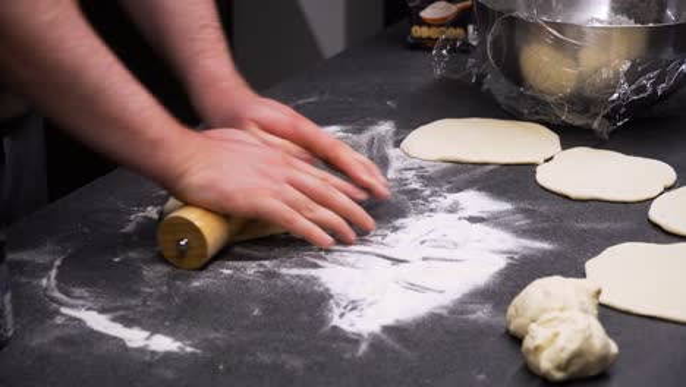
For this image, determine the depth of the wooden rolling pin. In m, please.
1.42 meters

To pick up the ball of dough near 568,346, how wide is it across? In m, please.
0.08 meters

Planning a pinch grasp on the wooden rolling pin: how wide is it? In m, please.
0.05 meters

How far does the ball of dough near 568,346 lie from the point of view of this shot? In m, please.
1.26 meters

Tell me how long the flat round dough disc near 482,141 is, end to end. In m, please.
0.18 meters

How far is the flat round dough disc near 482,141 from where the picture was taken? In m, please.
1.73 meters

